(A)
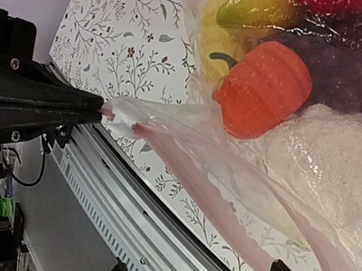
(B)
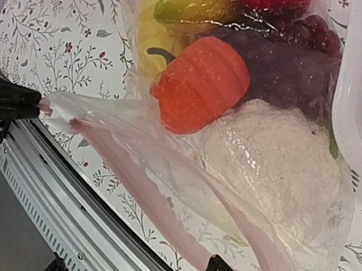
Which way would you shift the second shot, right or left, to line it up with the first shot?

right

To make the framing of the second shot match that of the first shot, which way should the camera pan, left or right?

left

